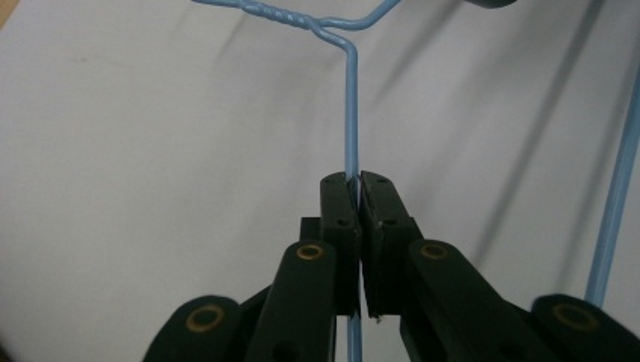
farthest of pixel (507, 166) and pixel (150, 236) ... pixel (150, 236)
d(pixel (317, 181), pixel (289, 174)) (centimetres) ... 1.6
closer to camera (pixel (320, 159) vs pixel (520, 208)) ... pixel (520, 208)
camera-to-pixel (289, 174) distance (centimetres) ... 16.4
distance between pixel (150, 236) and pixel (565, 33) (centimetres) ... 22.5
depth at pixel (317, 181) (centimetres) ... 15.9
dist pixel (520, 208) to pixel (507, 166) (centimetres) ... 1.8
